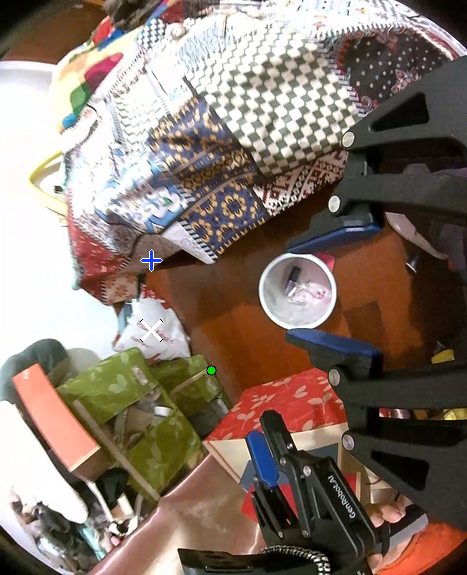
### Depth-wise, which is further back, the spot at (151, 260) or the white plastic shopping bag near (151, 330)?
the white plastic shopping bag near (151, 330)

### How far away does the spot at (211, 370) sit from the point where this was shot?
roughly 90.1 cm

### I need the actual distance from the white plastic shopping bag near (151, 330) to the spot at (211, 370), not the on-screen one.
roughly 30.2 cm

